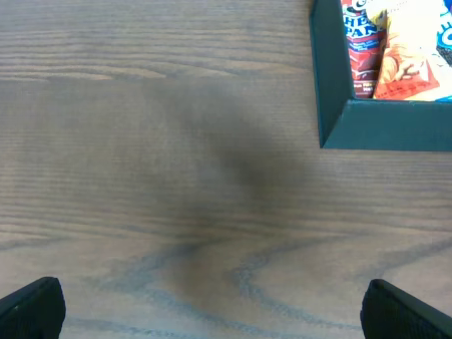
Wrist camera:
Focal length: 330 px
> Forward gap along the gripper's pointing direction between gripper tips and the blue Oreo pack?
22.8 cm
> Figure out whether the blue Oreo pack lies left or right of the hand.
right
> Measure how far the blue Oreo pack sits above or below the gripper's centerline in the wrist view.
up by 6.2 cm
